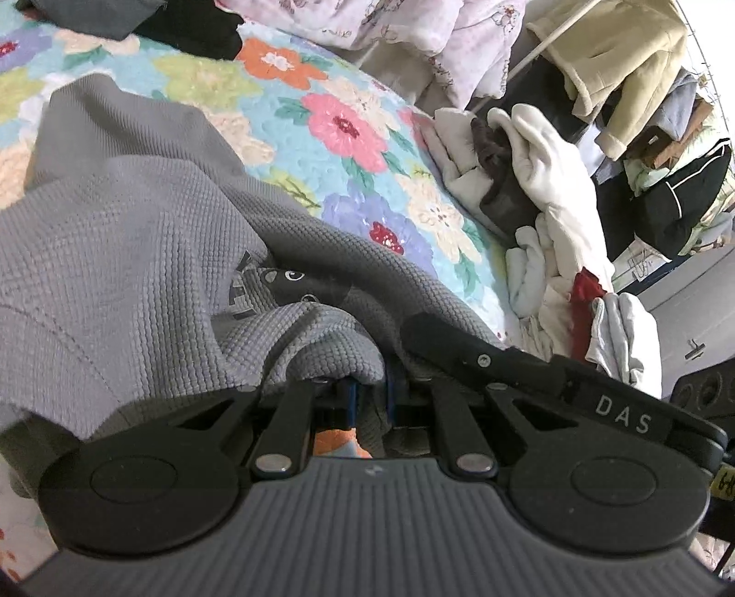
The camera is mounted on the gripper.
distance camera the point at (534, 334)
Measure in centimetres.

47.3cm

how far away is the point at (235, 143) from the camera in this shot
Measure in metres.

0.310m

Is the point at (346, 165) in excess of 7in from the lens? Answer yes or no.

yes

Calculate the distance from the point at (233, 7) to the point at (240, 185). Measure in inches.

22.9in

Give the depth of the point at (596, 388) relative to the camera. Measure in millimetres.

82mm

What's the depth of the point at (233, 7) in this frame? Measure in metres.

0.479m

